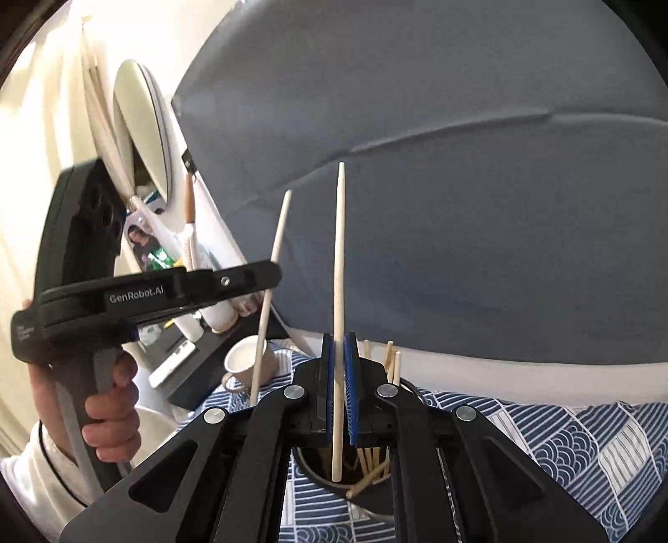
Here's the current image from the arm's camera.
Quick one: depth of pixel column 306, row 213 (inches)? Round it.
Roughly 14 in from the viewpoint.
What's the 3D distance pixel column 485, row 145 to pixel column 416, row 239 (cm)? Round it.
About 13 cm.
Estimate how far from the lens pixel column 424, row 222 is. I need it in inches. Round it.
Looks like 10 in.
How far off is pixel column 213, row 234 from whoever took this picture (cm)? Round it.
Around 60 cm.
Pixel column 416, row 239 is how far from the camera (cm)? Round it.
Estimated at 28 cm.
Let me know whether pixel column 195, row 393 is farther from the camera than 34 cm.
Yes
